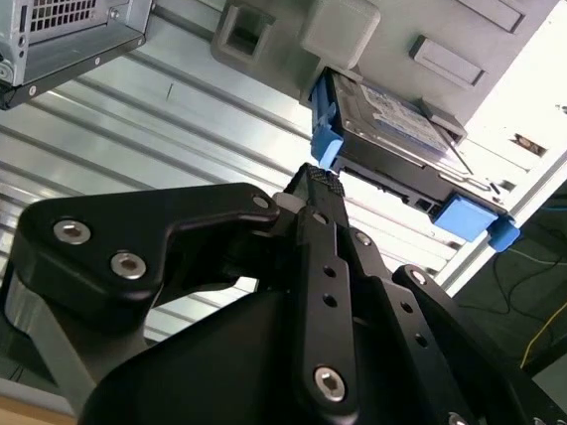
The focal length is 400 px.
I need the actual distance from pixel <357, 182> to pixel <381, 372>, not the on-screen one. (in cm) Number only.
31
I need the actual distance from pixel <234, 230> to pixel <502, 377>, not the on-screen one. (in cm) Number only.
7
I need the actual distance from pixel <120, 213> to pixel <556, 157>, not the on-screen one. (in cm) Number only.
39
Quick one: depth of pixel <492, 116> in cm? Number only.
33
